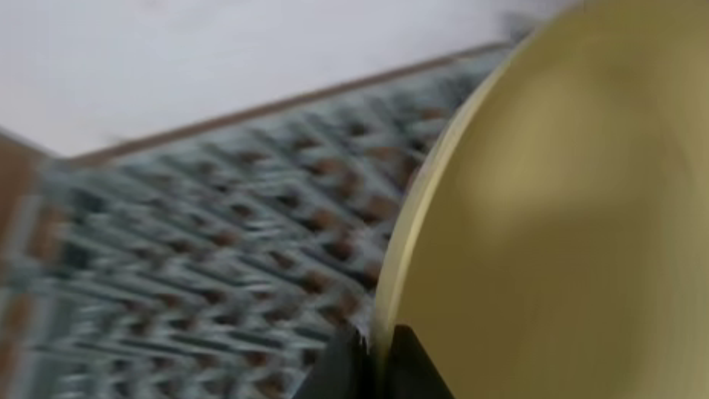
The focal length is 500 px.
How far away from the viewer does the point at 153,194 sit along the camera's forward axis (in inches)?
20.60

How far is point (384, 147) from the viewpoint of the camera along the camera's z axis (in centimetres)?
42.8

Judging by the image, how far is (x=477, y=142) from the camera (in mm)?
112

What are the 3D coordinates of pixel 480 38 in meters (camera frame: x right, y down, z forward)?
(0.115, -0.146, 0.443)

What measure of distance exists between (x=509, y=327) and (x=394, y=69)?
39.0 cm

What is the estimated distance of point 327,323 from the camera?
15.30 inches

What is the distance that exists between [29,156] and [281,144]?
1.328 feet

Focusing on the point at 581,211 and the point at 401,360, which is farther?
the point at 581,211

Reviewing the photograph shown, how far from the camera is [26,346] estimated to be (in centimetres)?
47.8

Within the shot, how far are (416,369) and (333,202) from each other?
354 millimetres

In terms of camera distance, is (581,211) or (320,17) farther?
(320,17)

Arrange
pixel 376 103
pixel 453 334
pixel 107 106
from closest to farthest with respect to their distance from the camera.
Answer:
pixel 453 334 → pixel 376 103 → pixel 107 106

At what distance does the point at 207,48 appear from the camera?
1.535ft

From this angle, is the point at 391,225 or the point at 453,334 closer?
the point at 453,334

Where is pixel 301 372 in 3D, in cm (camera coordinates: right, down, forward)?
(-4.0, 13.1, 38.4)

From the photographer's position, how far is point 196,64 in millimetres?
490

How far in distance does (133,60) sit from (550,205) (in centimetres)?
46.9

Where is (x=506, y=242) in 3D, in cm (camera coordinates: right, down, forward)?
(3.8, 1.1, 12.3)

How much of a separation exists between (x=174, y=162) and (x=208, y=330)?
19.0 cm

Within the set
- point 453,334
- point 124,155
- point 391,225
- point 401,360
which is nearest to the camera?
point 401,360

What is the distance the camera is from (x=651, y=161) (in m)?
0.147

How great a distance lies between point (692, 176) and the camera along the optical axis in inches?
6.12

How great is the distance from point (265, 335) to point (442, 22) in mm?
304
